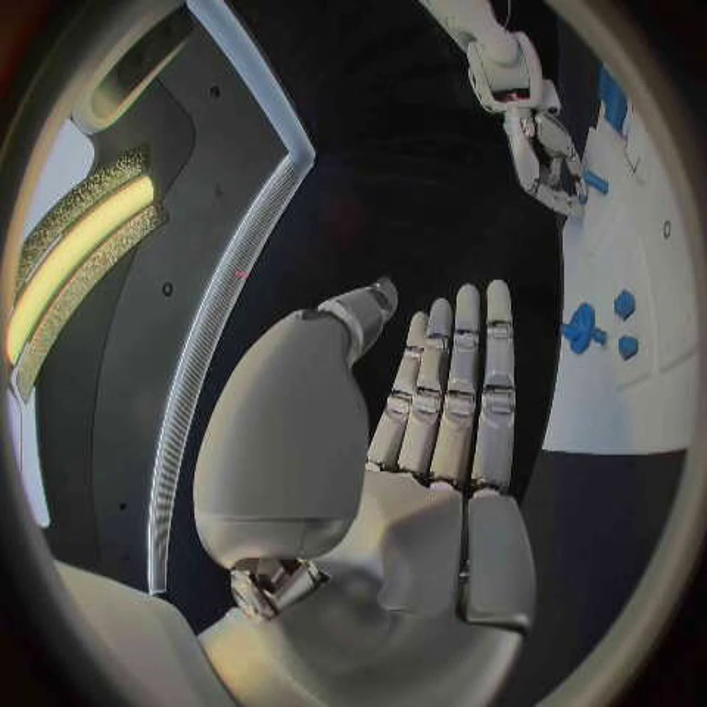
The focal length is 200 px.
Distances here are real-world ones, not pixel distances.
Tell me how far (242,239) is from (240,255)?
0.349ft

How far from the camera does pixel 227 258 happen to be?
1.323 metres

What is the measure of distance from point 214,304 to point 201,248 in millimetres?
371

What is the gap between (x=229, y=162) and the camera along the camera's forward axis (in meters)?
1.130

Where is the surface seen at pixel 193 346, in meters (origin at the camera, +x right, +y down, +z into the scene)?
(-1.283, -0.038, 1.282)

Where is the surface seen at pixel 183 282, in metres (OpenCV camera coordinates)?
(-1.306, -0.428, 1.150)

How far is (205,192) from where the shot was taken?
108.7 cm

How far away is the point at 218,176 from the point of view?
1.113m

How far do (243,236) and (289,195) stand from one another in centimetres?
50.9

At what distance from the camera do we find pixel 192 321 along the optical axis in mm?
1254

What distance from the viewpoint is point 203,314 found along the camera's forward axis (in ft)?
4.244

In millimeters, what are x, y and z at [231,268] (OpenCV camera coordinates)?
(-987, -533, 1366)

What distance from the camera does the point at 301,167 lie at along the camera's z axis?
4.957 ft

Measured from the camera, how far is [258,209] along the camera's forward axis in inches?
54.59

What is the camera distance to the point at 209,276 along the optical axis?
1.280 meters

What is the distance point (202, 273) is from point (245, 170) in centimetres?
75.5
